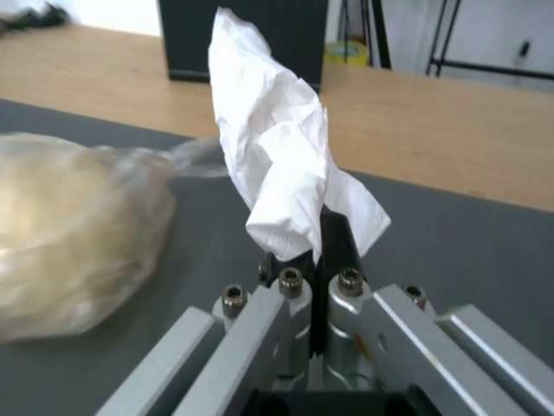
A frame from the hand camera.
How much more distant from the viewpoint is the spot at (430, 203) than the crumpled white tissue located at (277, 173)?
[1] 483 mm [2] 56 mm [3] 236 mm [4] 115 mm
4
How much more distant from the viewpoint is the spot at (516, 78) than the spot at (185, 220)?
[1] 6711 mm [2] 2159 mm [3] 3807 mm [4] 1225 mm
2
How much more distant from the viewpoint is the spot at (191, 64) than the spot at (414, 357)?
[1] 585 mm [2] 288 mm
2
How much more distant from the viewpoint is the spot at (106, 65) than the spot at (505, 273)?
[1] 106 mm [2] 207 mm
2
